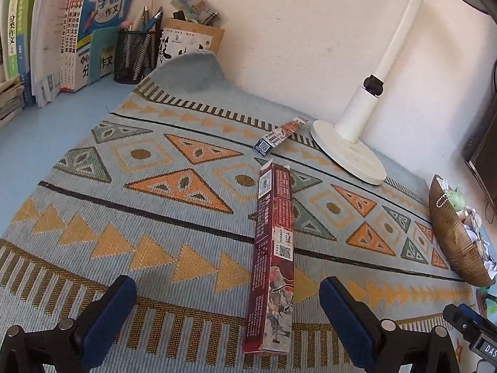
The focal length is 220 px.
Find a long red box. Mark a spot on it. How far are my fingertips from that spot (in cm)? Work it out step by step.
Where the fingertips would meet: at (225, 271), depth ≈ 13.1 cm
Long red box: at (273, 258), depth ≈ 12.9 cm
Ahead = object depth − fingertip depth = 12.9 − 13.1 = -0.2 cm
Right of the fingertips ≈ 2.9 cm
Down from the fingertips ≈ -0.8 cm
Total distance = √(ahead² + right² + down²) = √((-0.2)² + 2.9² + (-0.8)²) = 3.0 cm
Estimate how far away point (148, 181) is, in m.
0.17
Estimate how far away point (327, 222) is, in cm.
19.6
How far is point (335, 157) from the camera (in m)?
0.28
